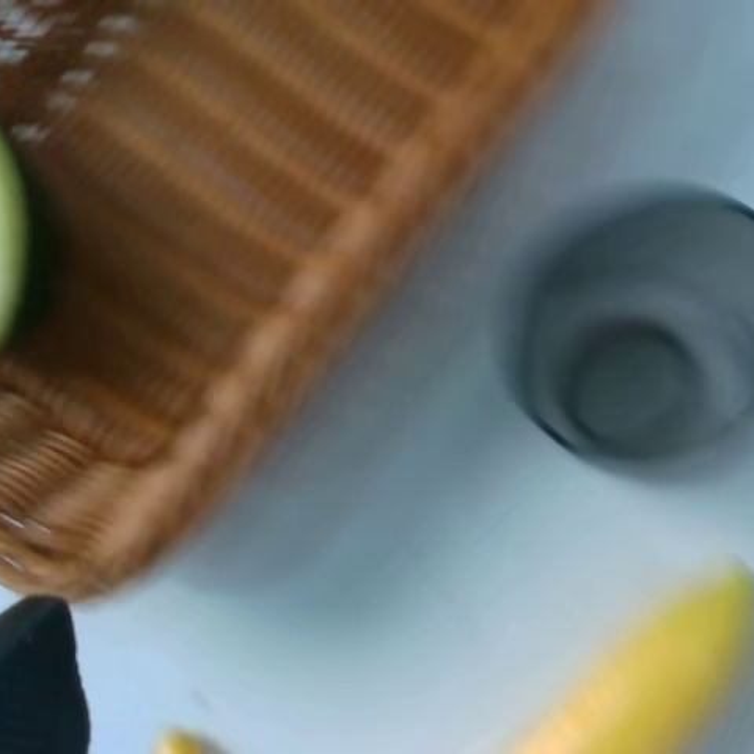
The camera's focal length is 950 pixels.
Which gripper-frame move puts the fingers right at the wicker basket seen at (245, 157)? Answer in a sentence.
Getting the fingertips onto the wicker basket seen at (245, 157) requires moving 0.057 m left, 0.014 m up and 0.250 m forward.
